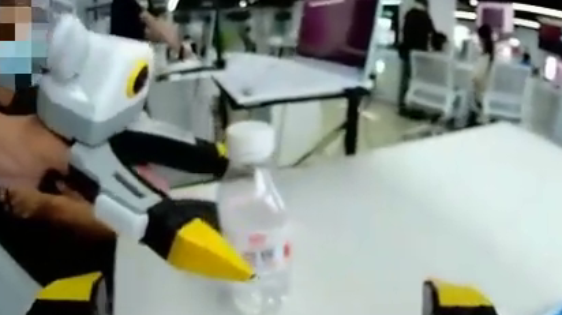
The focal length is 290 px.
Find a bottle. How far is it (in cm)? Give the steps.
Pixel: (254, 224)
Edges: (221, 223), (285, 213)
Apparent size = sqrt((285 - 221)^2 + (223 - 213)^2) = 65 px
True size ≈ 4.6 cm
Distance from the camera = focal length * true size / apparent size = 290 * 4.6 / 65 = 20.5 cm
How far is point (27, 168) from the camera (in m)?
0.157
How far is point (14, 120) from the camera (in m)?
0.153
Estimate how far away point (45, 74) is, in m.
0.145
